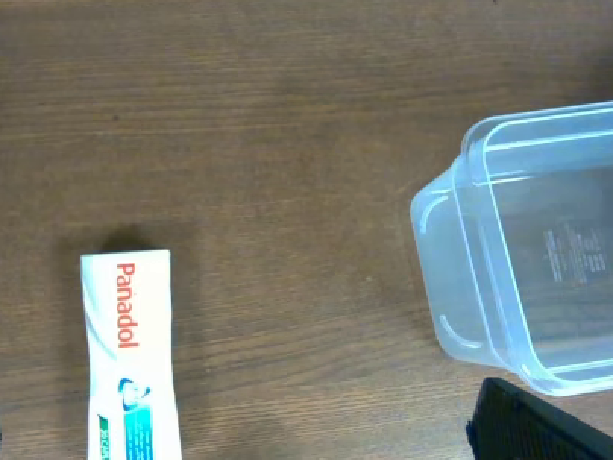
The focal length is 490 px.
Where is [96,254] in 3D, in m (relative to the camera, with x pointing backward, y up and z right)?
(-0.295, -0.015, -0.132)

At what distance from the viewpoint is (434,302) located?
32.5 centimetres

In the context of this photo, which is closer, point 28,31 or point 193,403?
point 193,403

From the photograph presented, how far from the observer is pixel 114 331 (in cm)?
25.7

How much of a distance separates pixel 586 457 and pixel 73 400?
27.7 centimetres

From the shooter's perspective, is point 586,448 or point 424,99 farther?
point 424,99

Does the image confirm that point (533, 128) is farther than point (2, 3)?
No

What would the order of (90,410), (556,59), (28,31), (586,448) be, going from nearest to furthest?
(586,448) < (90,410) < (28,31) < (556,59)

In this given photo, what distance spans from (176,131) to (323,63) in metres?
0.117

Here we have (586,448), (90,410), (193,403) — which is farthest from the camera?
(193,403)

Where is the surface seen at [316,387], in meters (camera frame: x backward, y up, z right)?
(-0.306, -0.097, 0.005)

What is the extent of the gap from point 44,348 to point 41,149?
127 mm

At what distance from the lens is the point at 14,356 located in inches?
10.70

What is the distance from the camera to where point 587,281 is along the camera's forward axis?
35.8 centimetres

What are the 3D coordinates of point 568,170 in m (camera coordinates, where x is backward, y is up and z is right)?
(-0.371, 0.041, 0.181)

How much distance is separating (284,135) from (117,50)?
130mm

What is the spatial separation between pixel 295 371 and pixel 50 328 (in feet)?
0.497

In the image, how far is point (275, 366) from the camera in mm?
304

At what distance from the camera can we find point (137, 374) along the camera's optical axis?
25.5cm

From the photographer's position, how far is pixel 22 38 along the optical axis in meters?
0.315

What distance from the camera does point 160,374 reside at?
0.847ft

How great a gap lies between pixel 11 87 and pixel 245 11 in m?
0.171

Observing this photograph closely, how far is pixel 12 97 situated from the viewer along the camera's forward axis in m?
0.305
